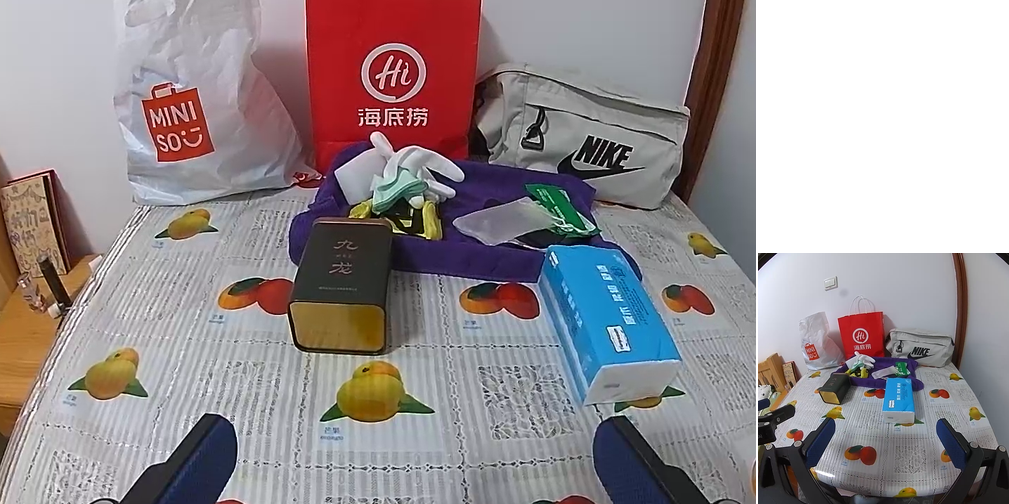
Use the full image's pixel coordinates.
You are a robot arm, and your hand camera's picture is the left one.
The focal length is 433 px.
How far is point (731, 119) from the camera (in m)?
0.62
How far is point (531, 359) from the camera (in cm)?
38.4
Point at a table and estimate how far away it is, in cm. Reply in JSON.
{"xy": [71, 342], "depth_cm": 34.4}
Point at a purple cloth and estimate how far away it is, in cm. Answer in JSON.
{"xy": [479, 258], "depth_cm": 44.4}
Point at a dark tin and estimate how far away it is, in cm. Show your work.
Location: (341, 293)
Edge pixels: (295, 283), (388, 288)
Span in the image = √((388 − 295)² + (288 − 283)²) = 93 px
Actual span ≈ 7.7 cm
Distance = focal length × actual span ÷ span in the image = 433 × 7.7 ÷ 93 = 35.9 cm
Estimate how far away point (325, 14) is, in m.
0.46
